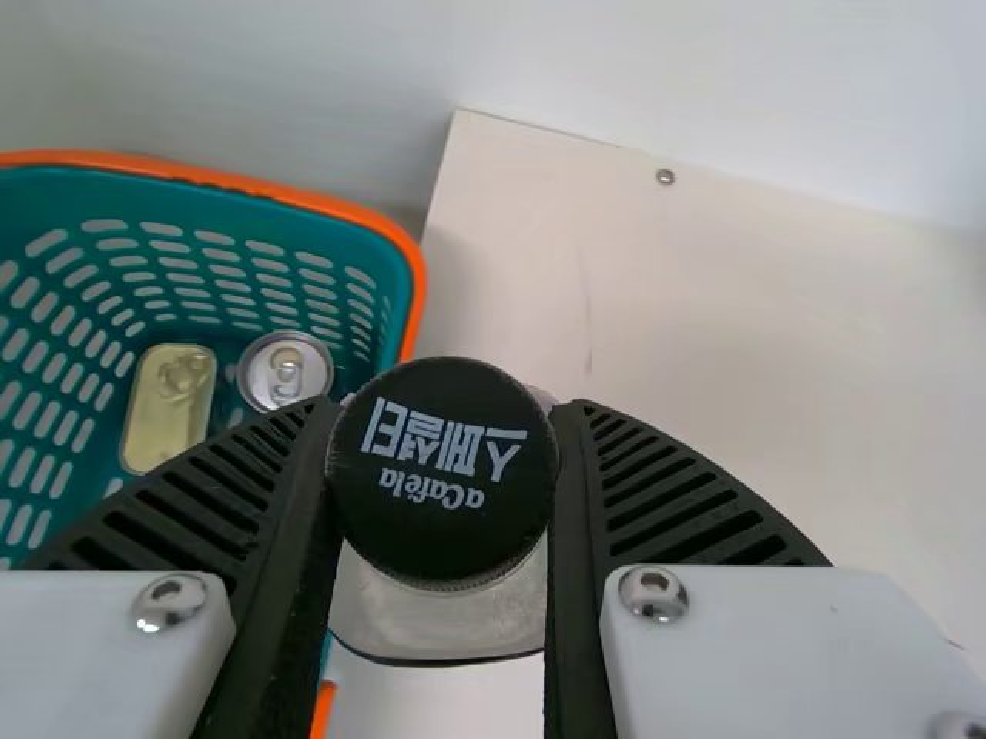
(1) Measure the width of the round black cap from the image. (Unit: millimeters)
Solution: 38 millimetres
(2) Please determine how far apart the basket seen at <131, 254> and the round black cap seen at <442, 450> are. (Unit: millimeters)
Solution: 408 millimetres
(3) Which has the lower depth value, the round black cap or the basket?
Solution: The round black cap
